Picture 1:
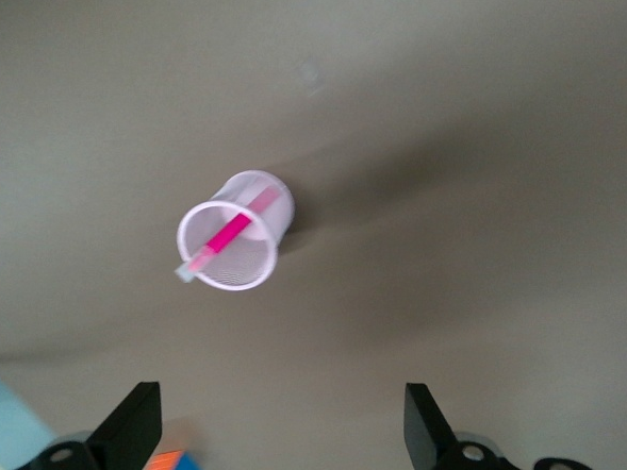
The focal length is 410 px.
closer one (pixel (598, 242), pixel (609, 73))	pixel (609, 73)
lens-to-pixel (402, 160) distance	40.3 cm
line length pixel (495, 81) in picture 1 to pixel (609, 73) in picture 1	8.9 cm
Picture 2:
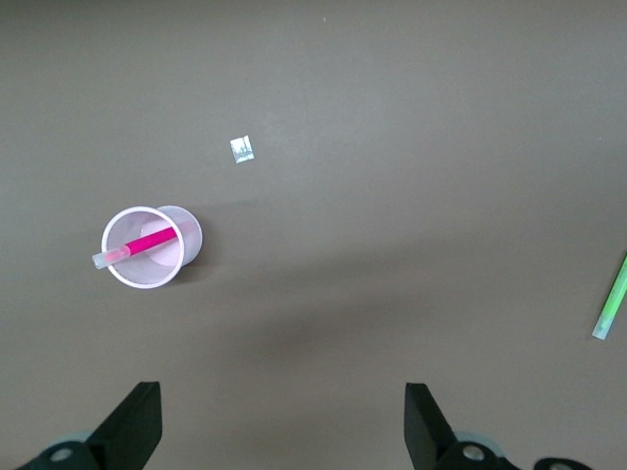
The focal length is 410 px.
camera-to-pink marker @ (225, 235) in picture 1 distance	39.2 cm
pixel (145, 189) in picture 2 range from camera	53.0 cm
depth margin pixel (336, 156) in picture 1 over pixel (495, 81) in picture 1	5.4 cm
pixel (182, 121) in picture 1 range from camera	42.0 cm
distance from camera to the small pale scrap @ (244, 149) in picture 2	52.5 cm
